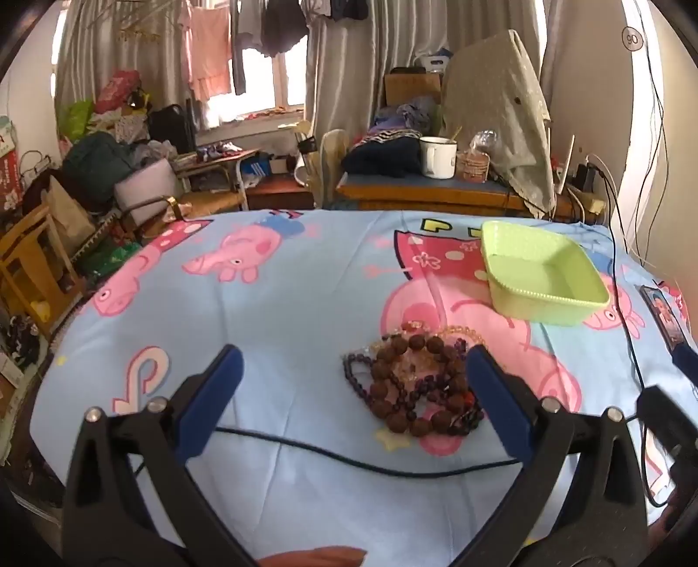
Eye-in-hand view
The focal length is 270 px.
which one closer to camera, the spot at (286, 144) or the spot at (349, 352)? The spot at (349, 352).
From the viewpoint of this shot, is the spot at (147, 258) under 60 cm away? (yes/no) Yes.
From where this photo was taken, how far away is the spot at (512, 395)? 6.9 cm.
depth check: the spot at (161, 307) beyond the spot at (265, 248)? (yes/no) No.
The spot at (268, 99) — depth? 161.2 cm.
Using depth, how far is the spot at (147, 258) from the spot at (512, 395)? 56.5 cm.
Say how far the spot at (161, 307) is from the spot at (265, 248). 18.6 cm.
